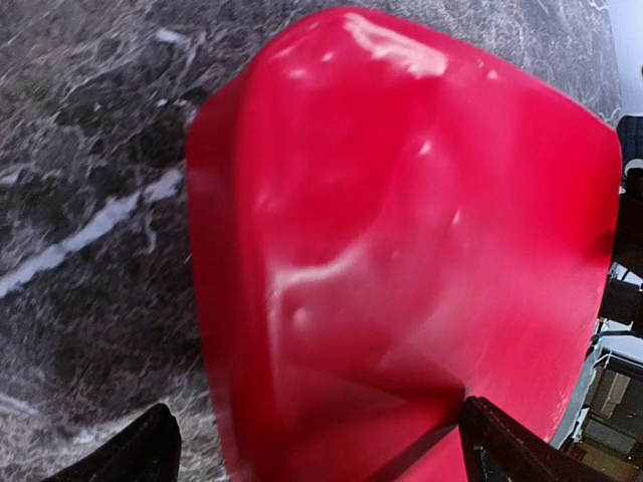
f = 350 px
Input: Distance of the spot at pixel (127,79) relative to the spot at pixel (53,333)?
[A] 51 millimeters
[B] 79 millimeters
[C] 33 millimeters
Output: B
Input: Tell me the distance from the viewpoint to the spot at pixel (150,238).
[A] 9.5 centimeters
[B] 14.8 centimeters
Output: A
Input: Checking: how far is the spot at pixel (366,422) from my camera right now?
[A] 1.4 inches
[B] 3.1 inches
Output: B
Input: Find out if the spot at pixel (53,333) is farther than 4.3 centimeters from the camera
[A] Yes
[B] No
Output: A
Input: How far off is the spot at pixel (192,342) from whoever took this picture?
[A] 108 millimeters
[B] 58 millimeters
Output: A
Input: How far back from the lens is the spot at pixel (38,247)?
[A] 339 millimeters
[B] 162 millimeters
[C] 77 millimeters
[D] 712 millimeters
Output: C
